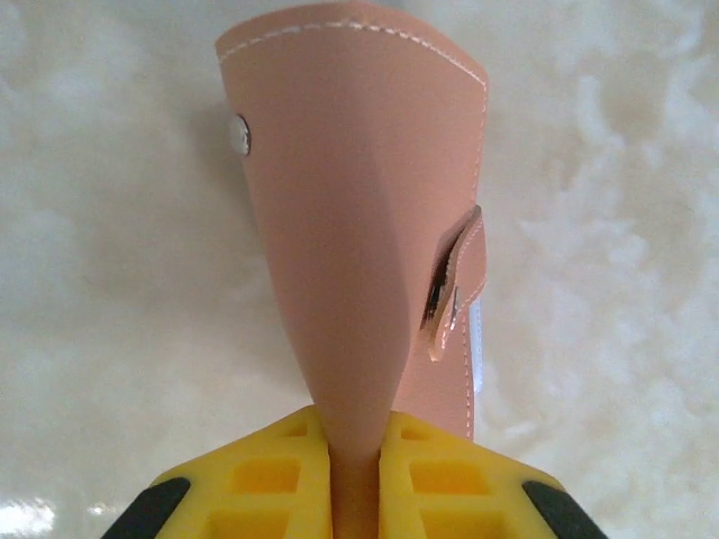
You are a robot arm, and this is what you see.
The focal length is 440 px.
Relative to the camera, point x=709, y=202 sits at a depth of twenty centimetres.
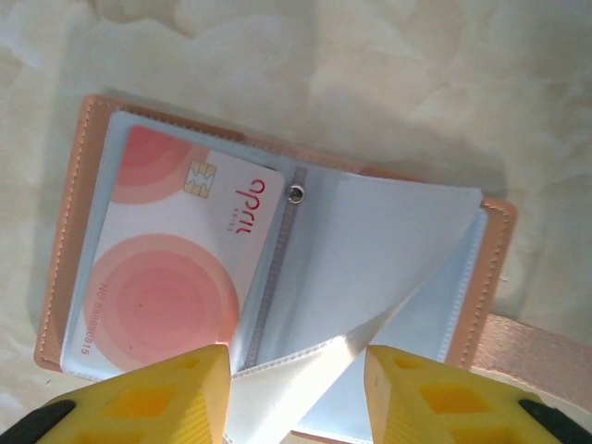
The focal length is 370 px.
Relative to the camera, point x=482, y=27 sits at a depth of thirteen centimetres.
